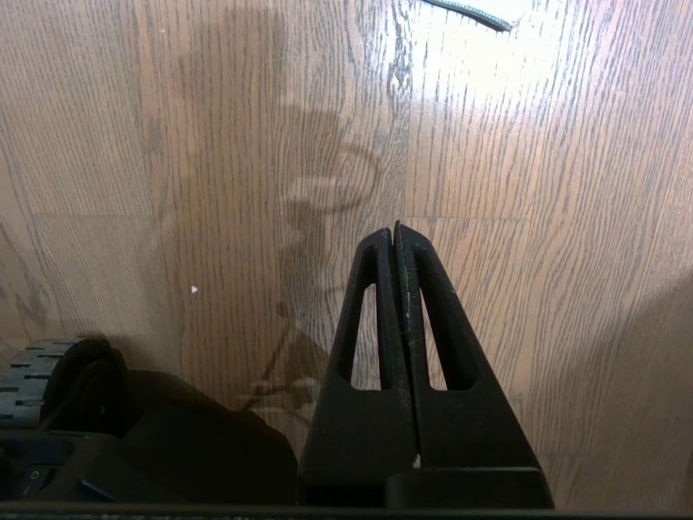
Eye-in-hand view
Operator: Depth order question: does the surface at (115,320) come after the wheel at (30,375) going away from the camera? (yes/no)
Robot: yes
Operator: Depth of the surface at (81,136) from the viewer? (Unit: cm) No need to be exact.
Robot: I'd estimate 44 cm.
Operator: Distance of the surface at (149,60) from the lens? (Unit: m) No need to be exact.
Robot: Approximately 0.41 m.
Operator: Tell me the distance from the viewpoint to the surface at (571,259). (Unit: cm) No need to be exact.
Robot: About 47 cm from the camera.
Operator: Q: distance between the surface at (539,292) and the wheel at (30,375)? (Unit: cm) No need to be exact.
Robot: 51 cm or so.
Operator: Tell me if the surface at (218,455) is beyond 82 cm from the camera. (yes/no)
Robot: no
